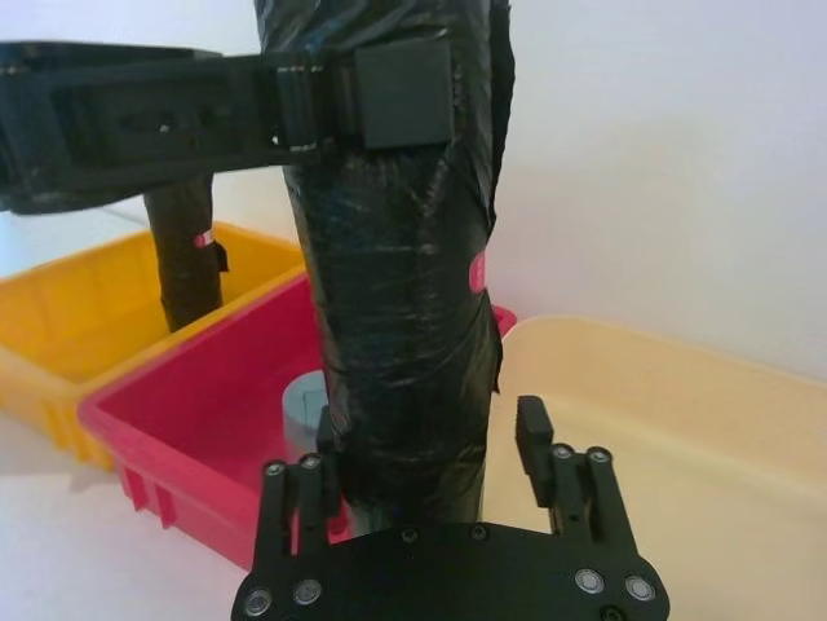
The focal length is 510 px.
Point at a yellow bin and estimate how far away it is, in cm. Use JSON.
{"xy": [82, 316], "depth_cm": 42.7}
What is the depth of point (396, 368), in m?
0.121
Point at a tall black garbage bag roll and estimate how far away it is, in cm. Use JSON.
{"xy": [178, 207], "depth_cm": 38.0}
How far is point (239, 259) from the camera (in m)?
0.484
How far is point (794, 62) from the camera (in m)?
0.307
